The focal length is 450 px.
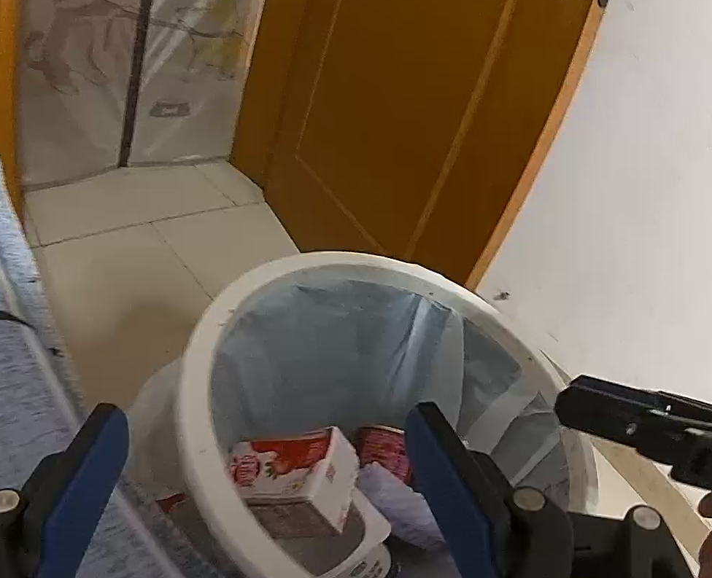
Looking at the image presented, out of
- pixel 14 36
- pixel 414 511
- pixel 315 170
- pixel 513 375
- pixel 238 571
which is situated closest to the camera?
pixel 238 571

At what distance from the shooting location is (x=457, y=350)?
0.325 m

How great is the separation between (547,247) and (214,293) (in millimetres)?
826

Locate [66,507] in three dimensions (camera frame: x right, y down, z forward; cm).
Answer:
(-5.3, 4.3, 6.5)

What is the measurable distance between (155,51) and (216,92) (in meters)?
0.274

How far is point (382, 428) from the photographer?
12.56 inches

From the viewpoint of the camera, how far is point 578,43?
0.507 m

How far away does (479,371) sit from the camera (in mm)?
323

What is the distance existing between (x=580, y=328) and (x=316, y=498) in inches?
40.80

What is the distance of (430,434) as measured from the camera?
0.106 metres

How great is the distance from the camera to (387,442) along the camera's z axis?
310mm

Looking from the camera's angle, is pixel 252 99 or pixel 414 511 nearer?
pixel 414 511

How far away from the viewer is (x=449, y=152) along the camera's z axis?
75.4 centimetres

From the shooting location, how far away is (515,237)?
1115 millimetres

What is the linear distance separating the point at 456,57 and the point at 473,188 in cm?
23.8

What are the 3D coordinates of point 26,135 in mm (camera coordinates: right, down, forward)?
(-883, -436, 932)

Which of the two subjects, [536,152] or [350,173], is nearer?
[536,152]
